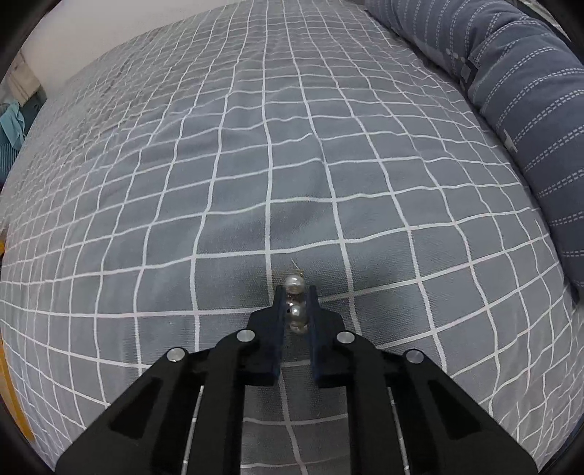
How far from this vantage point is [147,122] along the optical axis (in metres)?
0.226

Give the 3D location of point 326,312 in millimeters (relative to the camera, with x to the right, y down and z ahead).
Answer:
(13, 34, 98)

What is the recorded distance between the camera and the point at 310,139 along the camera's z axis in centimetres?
19.2

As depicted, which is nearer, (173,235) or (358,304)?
(358,304)

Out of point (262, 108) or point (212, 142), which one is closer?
point (212, 142)

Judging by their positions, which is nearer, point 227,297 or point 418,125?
point 227,297

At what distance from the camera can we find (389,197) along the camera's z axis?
0.524 ft

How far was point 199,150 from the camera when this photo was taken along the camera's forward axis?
0.192 meters

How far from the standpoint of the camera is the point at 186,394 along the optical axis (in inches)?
2.12

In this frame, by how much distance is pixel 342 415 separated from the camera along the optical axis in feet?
0.314

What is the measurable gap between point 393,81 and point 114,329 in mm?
440

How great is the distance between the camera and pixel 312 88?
0.239 meters

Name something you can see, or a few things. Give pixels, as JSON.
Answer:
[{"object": "pearl bracelet", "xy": [295, 305]}]

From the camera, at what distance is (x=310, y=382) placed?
106mm

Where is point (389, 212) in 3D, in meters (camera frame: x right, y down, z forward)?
(0.067, -0.019, 0.154)

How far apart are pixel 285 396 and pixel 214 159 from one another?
191 millimetres

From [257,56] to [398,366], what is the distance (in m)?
0.440

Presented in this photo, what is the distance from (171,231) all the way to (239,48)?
406 mm
